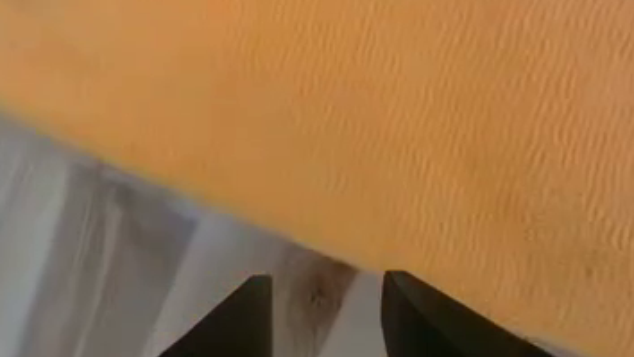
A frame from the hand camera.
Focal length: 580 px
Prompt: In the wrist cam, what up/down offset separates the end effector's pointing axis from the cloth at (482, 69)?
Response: Up 3.8 cm

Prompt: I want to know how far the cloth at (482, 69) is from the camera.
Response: 13.6 cm

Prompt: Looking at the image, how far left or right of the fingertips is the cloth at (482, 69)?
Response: Right 4.0 cm

